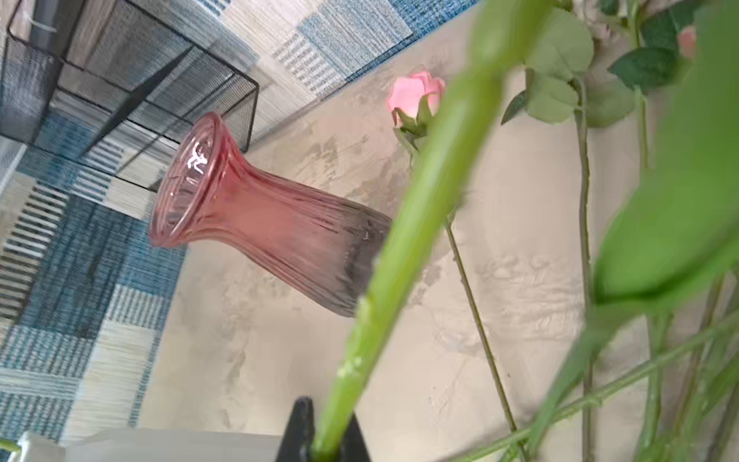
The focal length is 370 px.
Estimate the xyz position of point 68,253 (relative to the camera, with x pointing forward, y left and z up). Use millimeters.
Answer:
(671, 609, -44)

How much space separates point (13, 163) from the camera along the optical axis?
56.2 cm

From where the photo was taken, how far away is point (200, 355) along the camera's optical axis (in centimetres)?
58.0

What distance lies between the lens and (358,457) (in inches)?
2.93

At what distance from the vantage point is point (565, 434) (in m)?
0.246

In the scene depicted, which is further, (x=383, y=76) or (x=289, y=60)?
(x=289, y=60)

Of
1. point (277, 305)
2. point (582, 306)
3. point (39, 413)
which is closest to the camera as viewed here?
point (582, 306)

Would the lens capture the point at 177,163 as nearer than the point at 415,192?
No

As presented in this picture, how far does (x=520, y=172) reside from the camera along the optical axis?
0.324 meters

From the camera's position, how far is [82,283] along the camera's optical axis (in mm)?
683

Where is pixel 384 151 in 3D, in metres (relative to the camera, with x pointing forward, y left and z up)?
(0.448, -0.016, 0.091)

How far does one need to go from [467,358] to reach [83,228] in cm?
78.4

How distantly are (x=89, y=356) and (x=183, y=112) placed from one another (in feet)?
1.621

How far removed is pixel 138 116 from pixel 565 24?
725 millimetres

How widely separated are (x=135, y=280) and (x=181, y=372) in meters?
0.280

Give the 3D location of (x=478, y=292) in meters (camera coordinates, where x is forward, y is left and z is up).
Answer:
(0.312, -0.085, -0.045)

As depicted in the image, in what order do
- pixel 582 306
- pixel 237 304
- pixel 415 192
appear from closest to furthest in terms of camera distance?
pixel 415 192
pixel 582 306
pixel 237 304

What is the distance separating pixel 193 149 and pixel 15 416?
0.691 m

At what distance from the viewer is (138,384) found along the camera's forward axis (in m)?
0.740

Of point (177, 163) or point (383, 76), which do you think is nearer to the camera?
point (177, 163)

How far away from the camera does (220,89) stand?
584mm

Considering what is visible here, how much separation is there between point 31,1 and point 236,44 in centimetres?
28.1

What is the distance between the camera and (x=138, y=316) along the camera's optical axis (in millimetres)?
756
